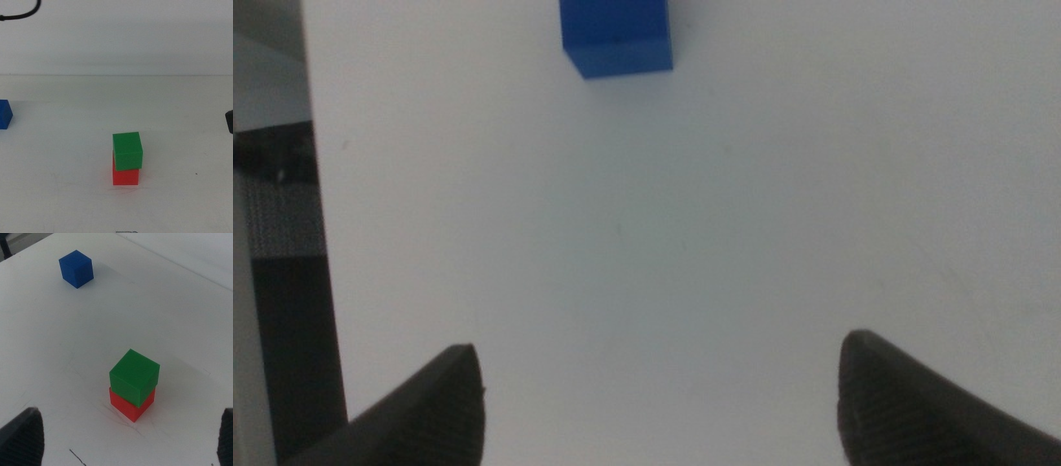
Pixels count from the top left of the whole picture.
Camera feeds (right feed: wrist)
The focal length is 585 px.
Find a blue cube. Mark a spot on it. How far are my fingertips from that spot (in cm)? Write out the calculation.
Where the fingertips would meet: pixel (665, 386), depth ≈ 11.9 cm
Blue cube: pixel (616, 36), depth ≈ 27.7 cm
Ahead = object depth − fingertip depth = 27.7 − 11.9 = 15.8 cm
Right of the fingertips ≈ -1.8 cm
Down from the fingertips ≈ -12.4 cm
Straight-line distance = √(ahead² + right² + down²) = √(15.8² + (-1.8)² + (-12.4)²) = 20.2 cm
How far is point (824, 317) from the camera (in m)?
0.31
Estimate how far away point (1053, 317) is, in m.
0.30
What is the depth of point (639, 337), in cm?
32.6
